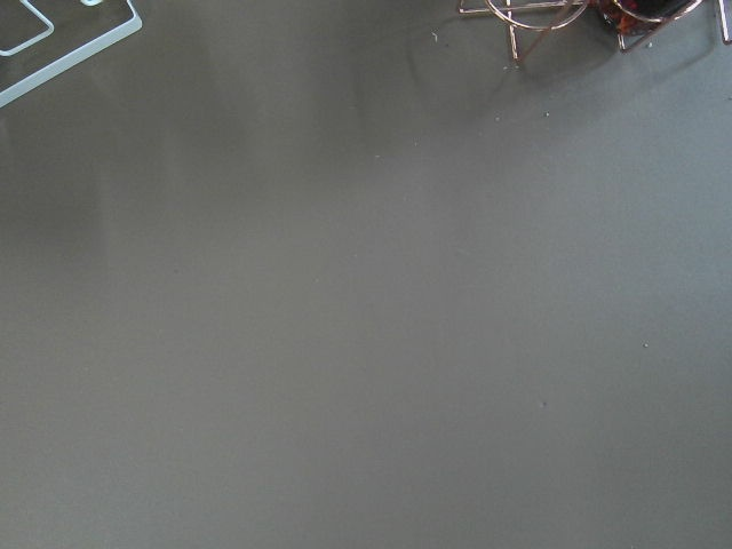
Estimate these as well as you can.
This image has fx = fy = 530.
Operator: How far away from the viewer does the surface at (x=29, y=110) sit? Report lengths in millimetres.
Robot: 402 millimetres
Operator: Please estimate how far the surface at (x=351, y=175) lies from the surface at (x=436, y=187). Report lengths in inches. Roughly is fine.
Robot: 3 inches
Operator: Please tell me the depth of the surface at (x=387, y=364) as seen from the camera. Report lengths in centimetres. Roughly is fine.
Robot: 42 centimetres
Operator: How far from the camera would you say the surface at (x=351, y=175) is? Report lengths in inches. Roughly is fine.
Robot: 16 inches
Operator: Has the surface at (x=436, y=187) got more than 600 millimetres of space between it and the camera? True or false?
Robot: false
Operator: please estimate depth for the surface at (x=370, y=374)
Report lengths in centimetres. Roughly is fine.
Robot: 42 centimetres
